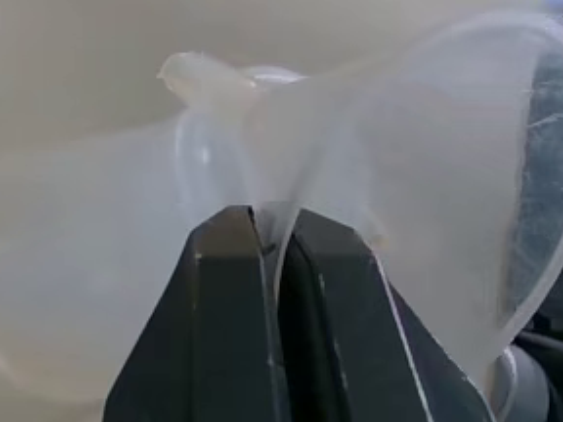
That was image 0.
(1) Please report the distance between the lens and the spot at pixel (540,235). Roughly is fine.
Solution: about 5 in
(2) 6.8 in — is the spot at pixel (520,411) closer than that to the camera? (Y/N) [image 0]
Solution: N
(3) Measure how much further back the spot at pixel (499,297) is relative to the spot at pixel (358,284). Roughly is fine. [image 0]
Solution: about 2 in
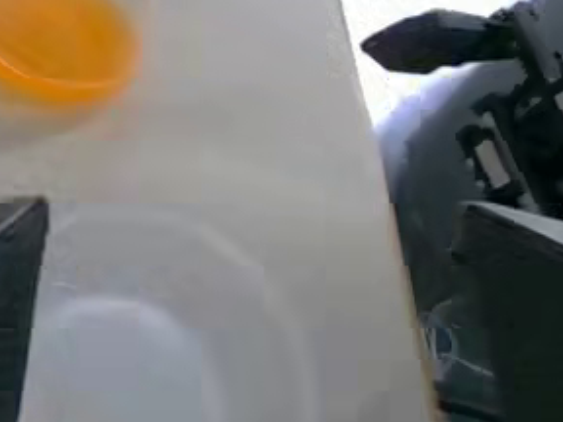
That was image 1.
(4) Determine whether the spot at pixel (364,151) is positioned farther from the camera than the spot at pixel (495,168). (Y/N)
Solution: Y
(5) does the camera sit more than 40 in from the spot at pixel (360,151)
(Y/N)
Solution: N
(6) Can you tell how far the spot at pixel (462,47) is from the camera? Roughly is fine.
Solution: about 11 in
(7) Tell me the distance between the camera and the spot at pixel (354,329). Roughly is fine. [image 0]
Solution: about 3 in
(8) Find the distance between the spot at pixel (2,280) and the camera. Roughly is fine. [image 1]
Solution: about 3 in
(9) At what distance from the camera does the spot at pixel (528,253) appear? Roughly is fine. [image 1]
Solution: about 3 in
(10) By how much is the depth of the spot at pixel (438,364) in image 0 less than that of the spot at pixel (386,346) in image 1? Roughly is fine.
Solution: 11 in
